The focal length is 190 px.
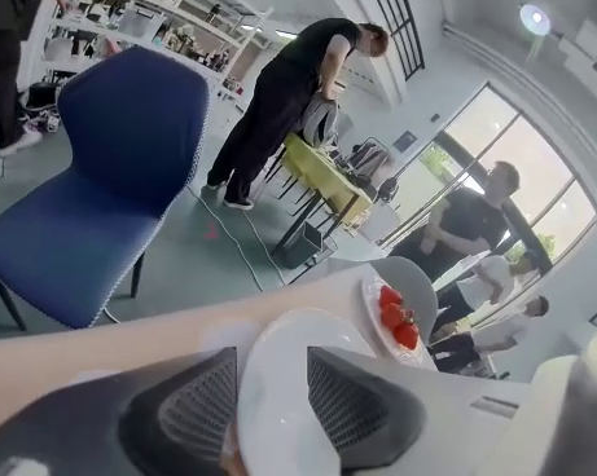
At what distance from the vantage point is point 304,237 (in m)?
1.321

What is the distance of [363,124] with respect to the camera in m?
3.761

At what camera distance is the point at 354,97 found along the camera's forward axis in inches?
148.55

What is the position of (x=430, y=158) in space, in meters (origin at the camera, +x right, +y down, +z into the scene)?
(2.518, -1.532, 3.331)

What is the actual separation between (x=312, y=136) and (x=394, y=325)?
4.294 feet

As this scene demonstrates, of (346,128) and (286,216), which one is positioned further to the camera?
(346,128)

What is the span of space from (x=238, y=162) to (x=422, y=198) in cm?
354.9

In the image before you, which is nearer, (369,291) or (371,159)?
(369,291)

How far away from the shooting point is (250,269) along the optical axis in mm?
1175

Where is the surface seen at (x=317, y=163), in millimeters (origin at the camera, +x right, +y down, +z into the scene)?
(130, -482, 1245)

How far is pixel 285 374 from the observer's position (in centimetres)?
10.5

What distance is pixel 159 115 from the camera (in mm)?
334

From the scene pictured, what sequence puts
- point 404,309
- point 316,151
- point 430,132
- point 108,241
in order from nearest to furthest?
point 404,309 < point 108,241 < point 316,151 < point 430,132

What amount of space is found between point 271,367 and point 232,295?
957mm

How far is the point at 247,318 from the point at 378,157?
3.953 m

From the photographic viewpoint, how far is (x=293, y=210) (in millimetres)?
2185

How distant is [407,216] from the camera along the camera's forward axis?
3.638 m

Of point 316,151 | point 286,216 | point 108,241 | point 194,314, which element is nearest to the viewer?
point 194,314

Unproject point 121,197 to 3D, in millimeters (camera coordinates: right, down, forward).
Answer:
(-459, -118, 395)

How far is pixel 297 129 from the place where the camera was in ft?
4.109

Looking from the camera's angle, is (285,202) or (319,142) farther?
(285,202)

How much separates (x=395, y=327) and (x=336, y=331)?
4.63 inches

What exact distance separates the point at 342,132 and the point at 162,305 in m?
4.440
